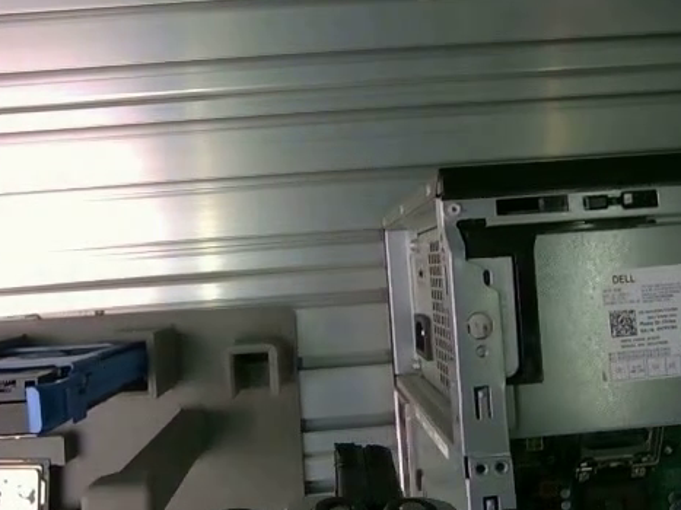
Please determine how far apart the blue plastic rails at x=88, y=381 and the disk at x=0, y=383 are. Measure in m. Around 0.037m
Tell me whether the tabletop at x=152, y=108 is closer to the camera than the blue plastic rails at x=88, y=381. No
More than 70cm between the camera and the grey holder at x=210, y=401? No
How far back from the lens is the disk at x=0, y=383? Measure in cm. Around 21.4cm
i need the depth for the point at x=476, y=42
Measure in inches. Around 15.1in
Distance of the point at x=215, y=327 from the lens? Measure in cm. Around 36.5cm
